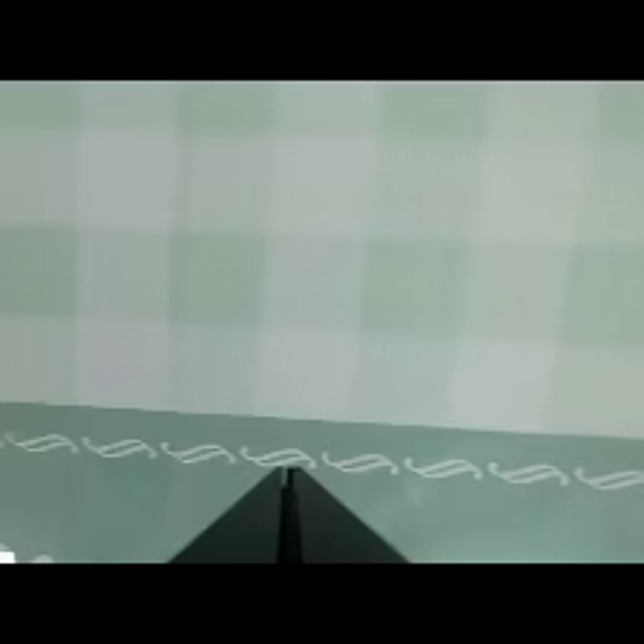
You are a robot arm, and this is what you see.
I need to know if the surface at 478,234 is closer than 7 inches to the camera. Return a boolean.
False
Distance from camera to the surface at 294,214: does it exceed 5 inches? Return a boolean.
True
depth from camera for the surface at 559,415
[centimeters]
Looks like 28.3 centimeters.
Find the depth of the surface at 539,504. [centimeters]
Close to 29.4 centimeters.
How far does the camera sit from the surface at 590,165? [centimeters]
Its depth is about 26.2 centimeters.
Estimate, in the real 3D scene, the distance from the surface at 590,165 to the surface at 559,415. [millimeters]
103 millimeters
